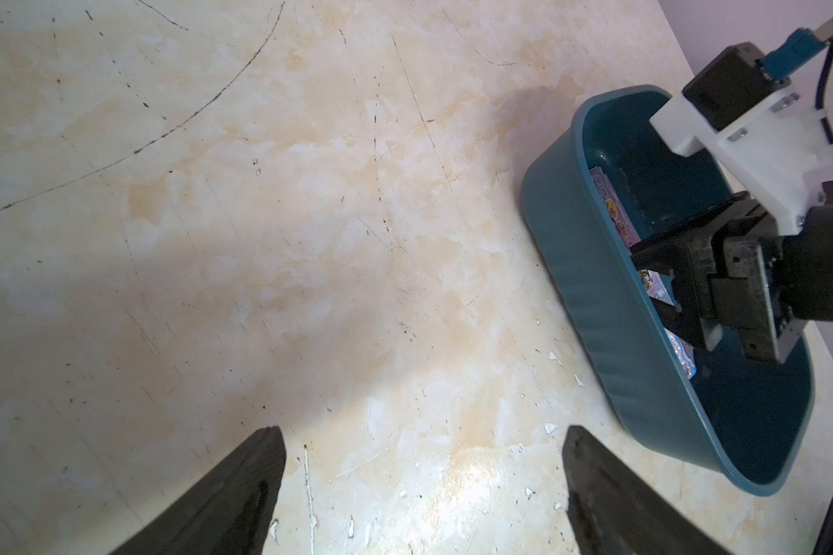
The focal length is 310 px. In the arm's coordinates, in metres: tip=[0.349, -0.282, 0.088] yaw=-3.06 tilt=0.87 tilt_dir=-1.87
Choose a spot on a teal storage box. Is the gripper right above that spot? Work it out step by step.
Teal storage box: at (729, 419)
Spot straight below the gripper: (358, 419)
Gap right in the image ~ 0.276 m
Gap up in the image ~ -0.011 m
Image right, in the arm's axes = (cos(yaw), sin(yaw)) = (cos(-3.06), sin(-3.06)) = (-0.997, -0.082)
Image up, in the arm's axes = (-sin(yaw), cos(yaw)) = (0.082, -0.997)
Move = gap right * image right + gap up * image up = 0.276 * (-0.997, -0.082) + (-0.011) * (0.082, -0.997) = (-0.276, -0.012) m
Target = tip + move = (0.349, -0.282) + (-0.276, -0.012) = (0.073, -0.294) m
Length of the move = sqrt((-0.276)**2 + (-0.012)**2) = 0.276 m
Lined up (within 0.02 m)? 0.276 >= 0.02, so no
